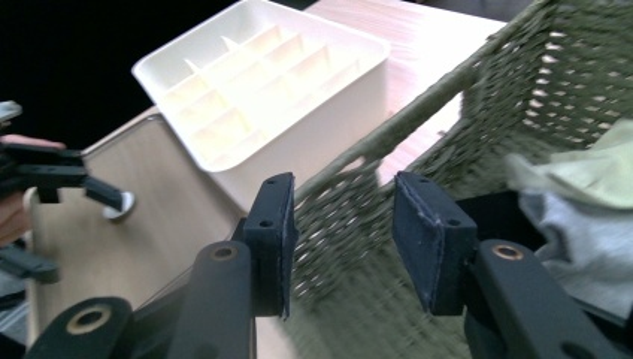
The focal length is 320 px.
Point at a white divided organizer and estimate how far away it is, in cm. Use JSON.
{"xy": [260, 89], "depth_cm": 35.6}
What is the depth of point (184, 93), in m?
0.414
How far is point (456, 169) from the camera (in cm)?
25.3
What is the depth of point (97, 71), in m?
1.100
